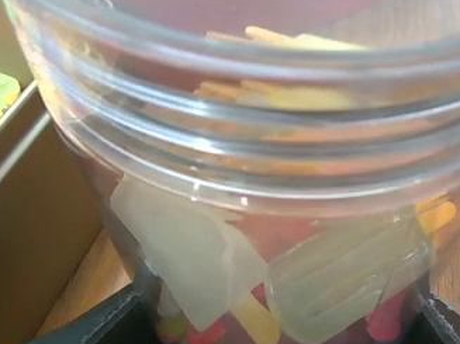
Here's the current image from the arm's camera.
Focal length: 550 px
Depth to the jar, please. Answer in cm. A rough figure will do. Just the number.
5

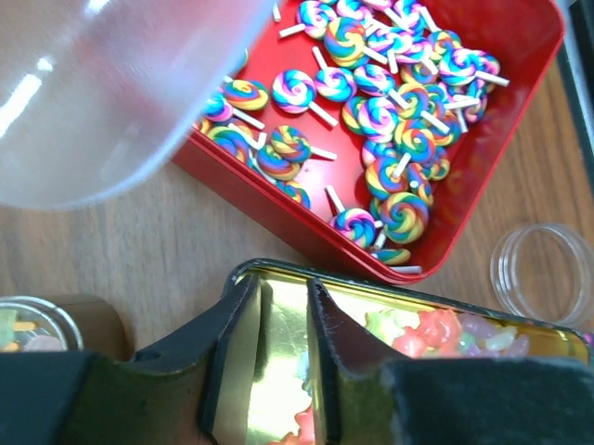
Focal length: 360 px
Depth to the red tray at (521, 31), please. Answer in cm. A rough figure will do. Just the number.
21

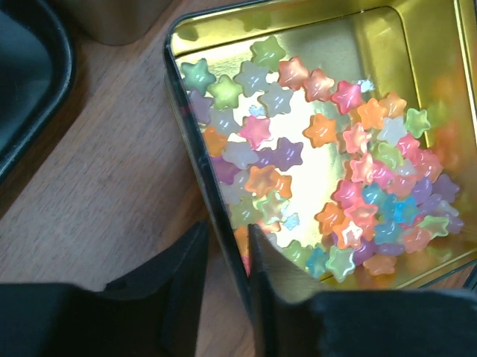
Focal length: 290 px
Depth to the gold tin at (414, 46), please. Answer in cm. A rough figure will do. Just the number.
20

